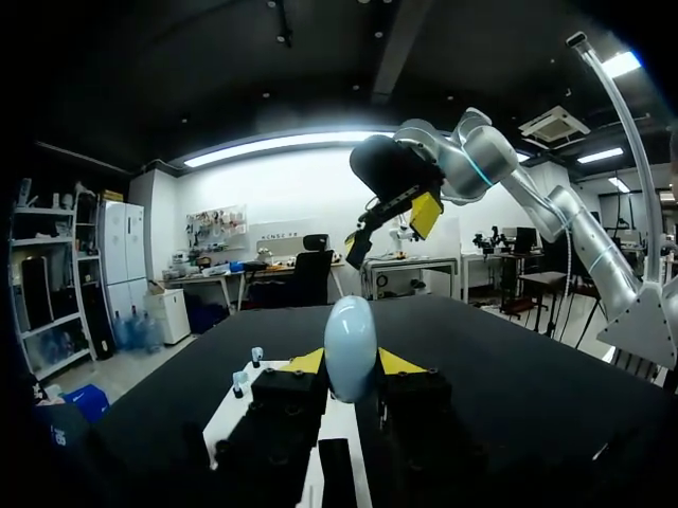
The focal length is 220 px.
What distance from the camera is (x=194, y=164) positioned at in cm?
249.6

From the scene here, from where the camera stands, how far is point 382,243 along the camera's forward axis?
3010 mm

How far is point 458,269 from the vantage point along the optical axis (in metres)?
2.41

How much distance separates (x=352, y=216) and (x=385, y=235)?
1.739 feet

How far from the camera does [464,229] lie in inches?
124.24

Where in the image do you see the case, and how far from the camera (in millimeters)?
(350,345), 88 millimeters

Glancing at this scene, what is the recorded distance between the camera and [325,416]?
0.19 meters

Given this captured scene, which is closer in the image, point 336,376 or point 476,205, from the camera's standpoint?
point 336,376

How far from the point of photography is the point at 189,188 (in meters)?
2.89

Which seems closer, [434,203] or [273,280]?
[434,203]

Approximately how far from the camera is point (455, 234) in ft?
9.04

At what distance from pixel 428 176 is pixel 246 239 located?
10.598 feet

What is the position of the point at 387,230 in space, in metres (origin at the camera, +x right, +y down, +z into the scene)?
(0.444, -0.495, 3.002)

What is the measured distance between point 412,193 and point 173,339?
112.85 inches

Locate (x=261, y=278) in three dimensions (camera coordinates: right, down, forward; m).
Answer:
(-1.176, 0.156, 2.644)

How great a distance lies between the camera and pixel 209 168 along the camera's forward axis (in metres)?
2.91

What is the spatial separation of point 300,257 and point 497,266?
307.4cm

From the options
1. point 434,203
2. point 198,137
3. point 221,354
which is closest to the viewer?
point 434,203
